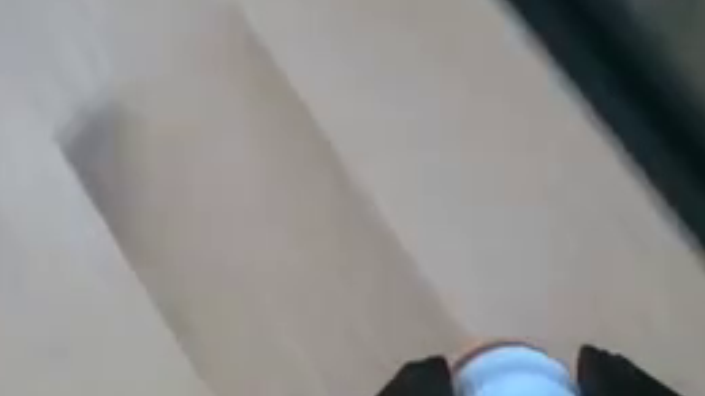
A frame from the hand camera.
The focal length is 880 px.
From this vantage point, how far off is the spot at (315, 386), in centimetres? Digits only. 16.5
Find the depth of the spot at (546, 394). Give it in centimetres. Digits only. 9.4
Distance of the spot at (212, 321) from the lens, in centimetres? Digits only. 17.1
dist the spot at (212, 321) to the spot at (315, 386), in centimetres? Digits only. 2.4
